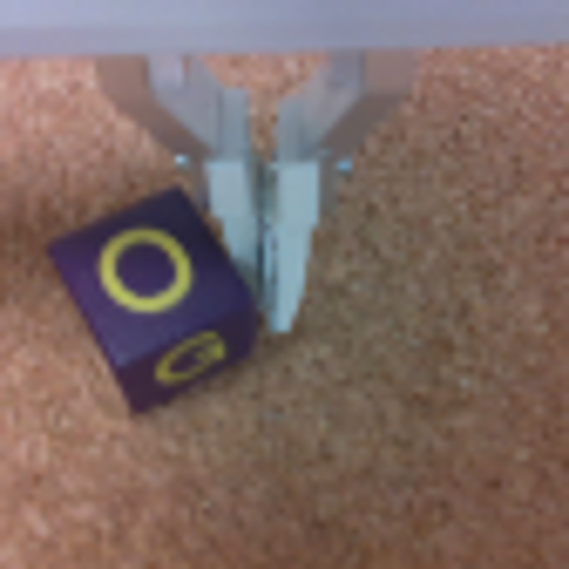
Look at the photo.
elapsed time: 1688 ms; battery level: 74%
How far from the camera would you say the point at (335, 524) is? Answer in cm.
16.9
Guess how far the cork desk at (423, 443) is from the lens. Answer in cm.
17.9
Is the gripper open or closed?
Closed, or nearly closed
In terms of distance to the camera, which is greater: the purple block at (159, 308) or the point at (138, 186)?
point at (138, 186)
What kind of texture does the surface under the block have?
Speckled, grainy cork
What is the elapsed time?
The elapsed time is 1688 ms.
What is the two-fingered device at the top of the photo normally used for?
Gripping and picking up objects
